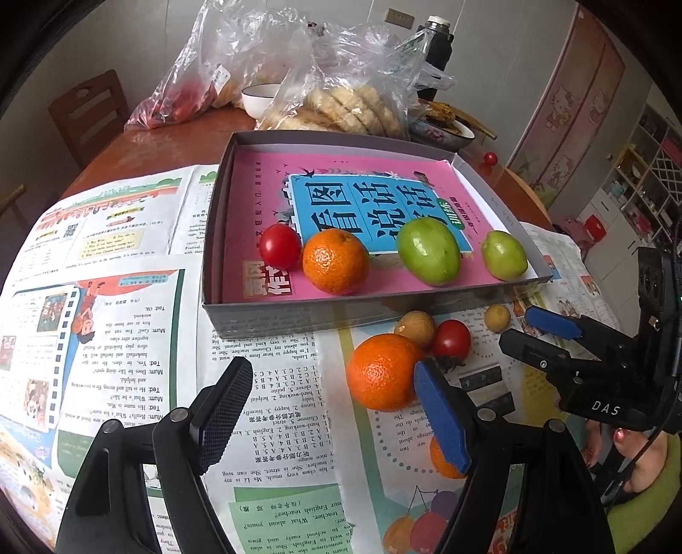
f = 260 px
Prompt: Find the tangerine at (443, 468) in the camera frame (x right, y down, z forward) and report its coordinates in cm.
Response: (5.9, 9.6, 11.0)

